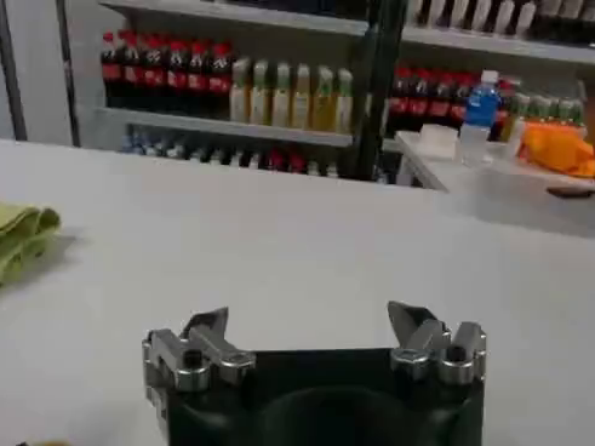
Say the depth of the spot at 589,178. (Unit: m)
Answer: around 0.94 m
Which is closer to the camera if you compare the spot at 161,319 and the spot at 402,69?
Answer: the spot at 161,319
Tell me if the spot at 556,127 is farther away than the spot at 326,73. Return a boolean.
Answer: false
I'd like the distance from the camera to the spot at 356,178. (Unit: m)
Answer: around 1.37 m
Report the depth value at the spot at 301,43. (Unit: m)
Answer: around 1.62 m
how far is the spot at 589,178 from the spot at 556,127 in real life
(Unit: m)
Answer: around 0.17 m
